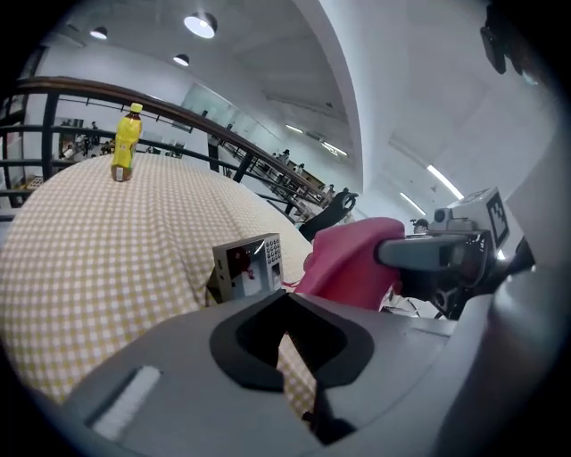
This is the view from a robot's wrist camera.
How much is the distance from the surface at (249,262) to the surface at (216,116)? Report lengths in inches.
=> 333.9 in.
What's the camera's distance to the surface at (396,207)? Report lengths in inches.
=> 220.0 in.
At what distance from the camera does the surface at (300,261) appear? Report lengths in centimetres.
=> 53.4 cm.
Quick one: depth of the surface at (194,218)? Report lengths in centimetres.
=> 35.4 cm.
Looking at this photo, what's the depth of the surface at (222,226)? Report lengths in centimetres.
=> 40.8 cm.
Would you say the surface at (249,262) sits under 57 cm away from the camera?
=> Yep.
